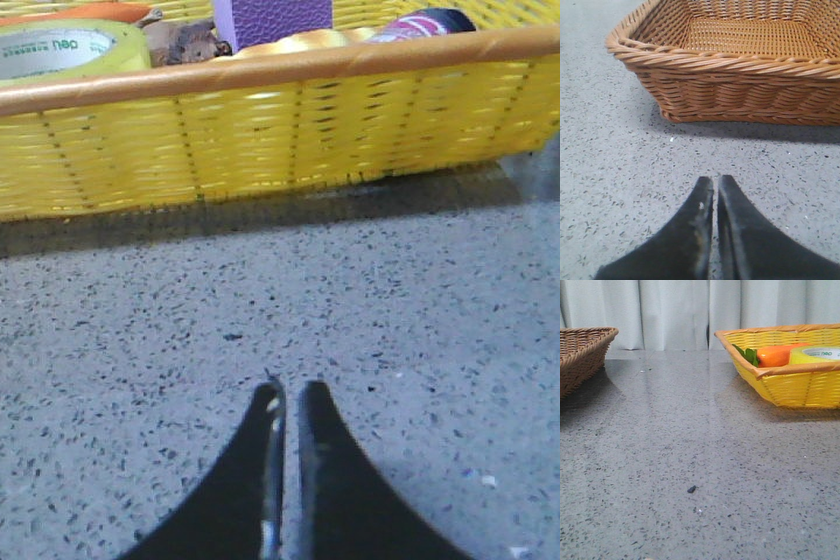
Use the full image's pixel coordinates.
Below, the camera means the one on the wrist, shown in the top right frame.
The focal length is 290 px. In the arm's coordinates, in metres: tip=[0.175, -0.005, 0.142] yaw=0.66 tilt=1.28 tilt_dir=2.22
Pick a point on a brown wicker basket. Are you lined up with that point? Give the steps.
Brown wicker basket: at (761, 76)
Spot straight below the gripper: (706, 264)
Offset right in the image ≈ 0.030 m
Offset up in the image ≈ 0.094 m
Image right, in the arm's axes = (cos(yaw), sin(yaw)) = (cos(0.66), sin(0.66)) = (0.790, 0.613)
Image up, in the arm's axes = (-sin(yaw), cos(yaw)) = (-0.613, 0.790)
Move = offset right · image right + offset up · image up = 0.030 · (0.790, 0.613) + 0.094 · (-0.613, 0.790) = (-0.034, 0.093) m
New position = tip + move = (0.175, -0.005) + (-0.034, 0.093) = (0.141, 0.088) m
Length of the move = √((-0.034)² + 0.093²) = 0.099 m
Lined up (within 0.02 m)? 0.099 ≥ 0.02, so no
